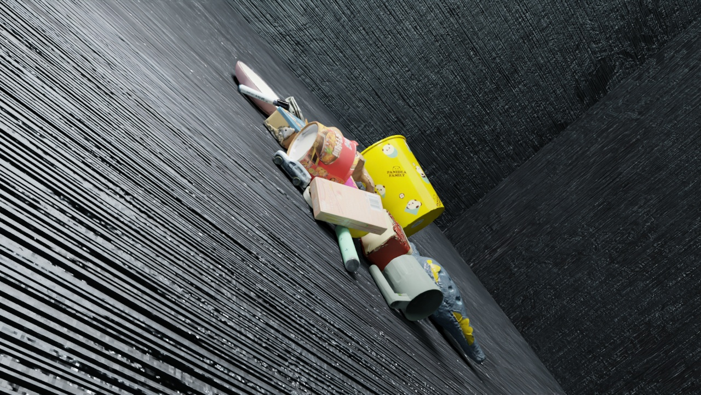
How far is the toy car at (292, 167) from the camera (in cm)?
99.0
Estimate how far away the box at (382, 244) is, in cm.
108.8
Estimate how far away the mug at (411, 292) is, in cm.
96.8
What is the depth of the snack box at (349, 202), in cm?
97.2
